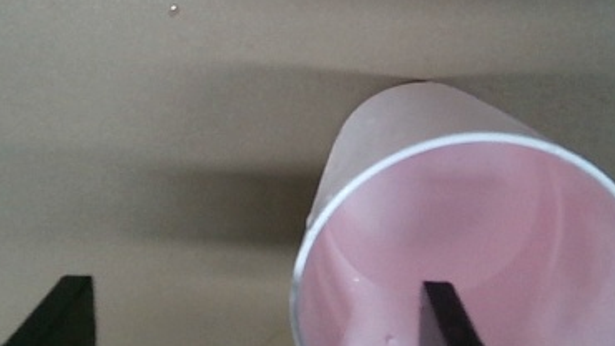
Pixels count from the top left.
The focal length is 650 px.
How far off is the cup at x=477, y=223 from the hand's fingertips, in centimetres? Leave out the unit.
8.9
